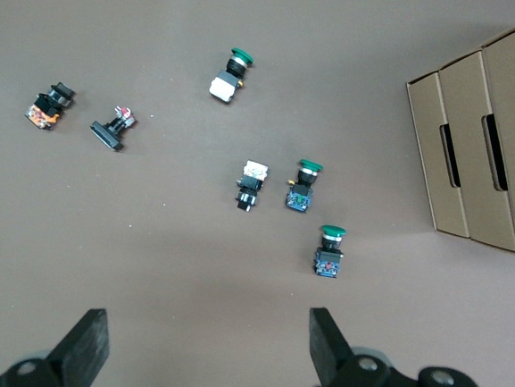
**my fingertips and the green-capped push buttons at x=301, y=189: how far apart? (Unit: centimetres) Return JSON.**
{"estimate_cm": 40}

